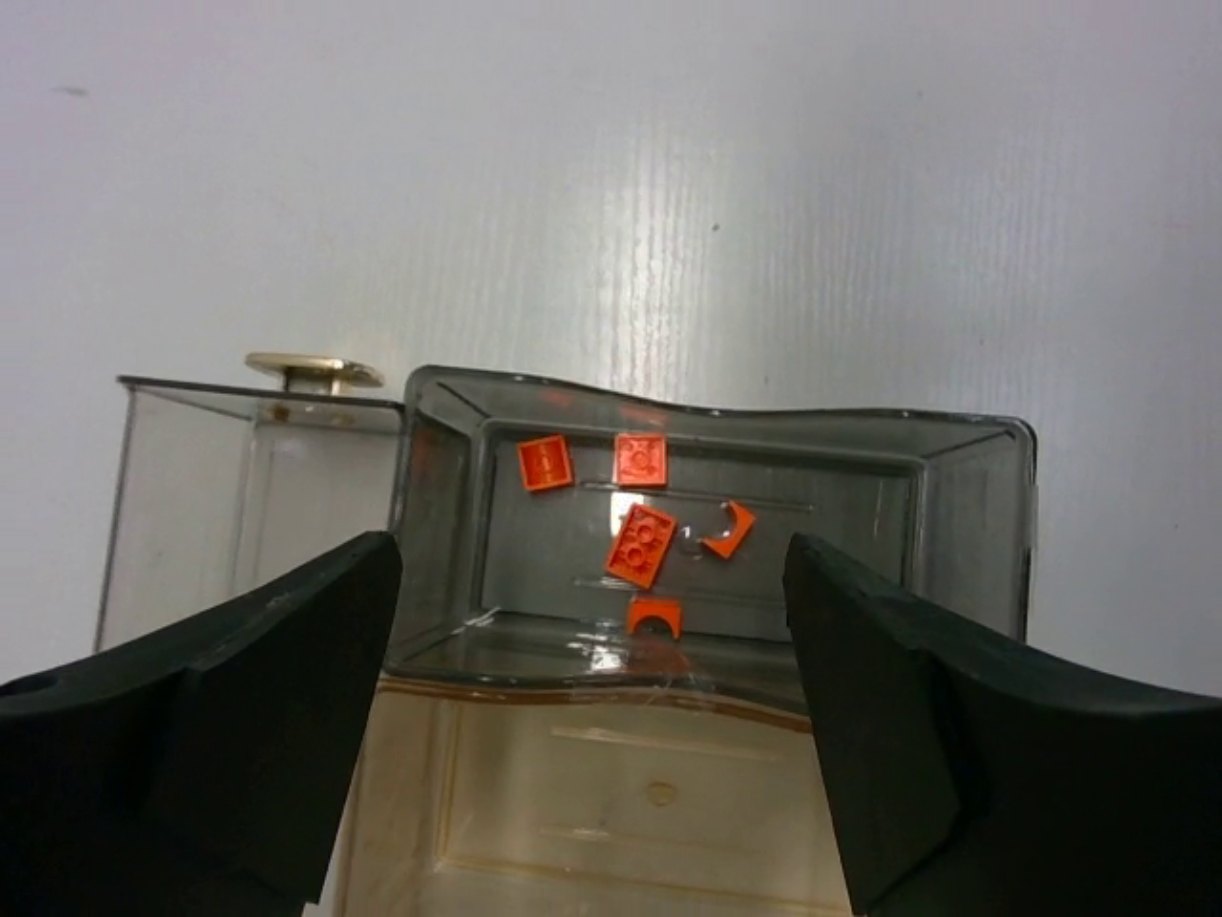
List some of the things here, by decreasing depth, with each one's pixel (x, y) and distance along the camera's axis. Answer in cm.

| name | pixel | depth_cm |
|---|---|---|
| gray transparent plastic container | [222, 491] | 25.8 |
| gray transparent plastic container | [510, 509] | 25.2 |
| orange toy brick | [545, 463] | 24.8 |
| orange toy brick | [636, 556] | 24.2 |
| orange toy brick | [743, 520] | 24.0 |
| orange toy brick | [640, 459] | 23.8 |
| orange toy brick | [640, 608] | 23.4 |

